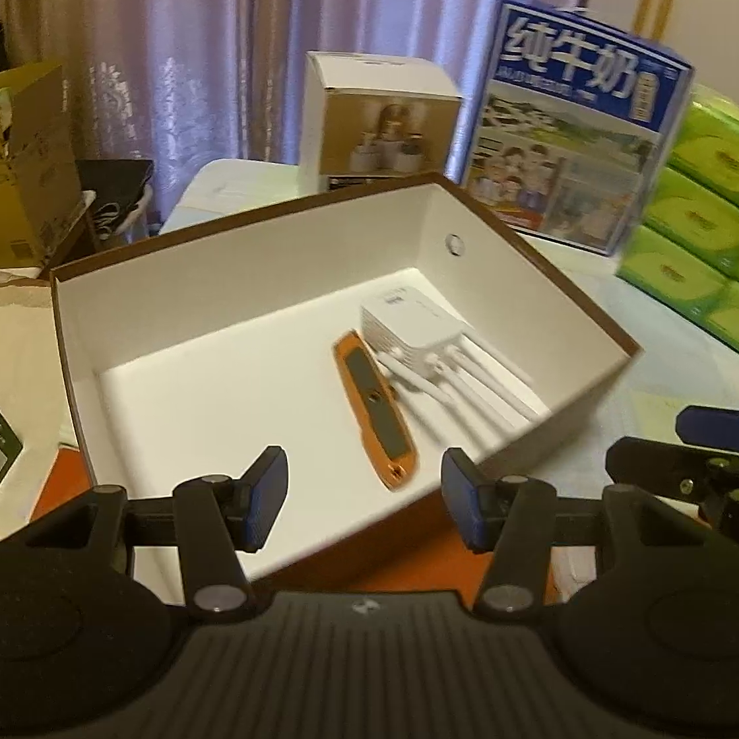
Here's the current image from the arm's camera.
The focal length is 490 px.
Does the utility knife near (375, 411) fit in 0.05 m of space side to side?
Yep.
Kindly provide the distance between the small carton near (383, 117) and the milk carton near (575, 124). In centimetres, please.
It's about 22.5 cm.
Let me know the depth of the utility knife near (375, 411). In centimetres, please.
Roughly 36.3 cm from the viewpoint.
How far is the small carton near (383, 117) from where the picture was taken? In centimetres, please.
The small carton near (383, 117) sits about 41.2 cm away.
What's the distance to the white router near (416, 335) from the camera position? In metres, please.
Depth: 0.383 m.
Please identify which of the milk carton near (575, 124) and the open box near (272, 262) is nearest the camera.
Pretty sure it's the open box.
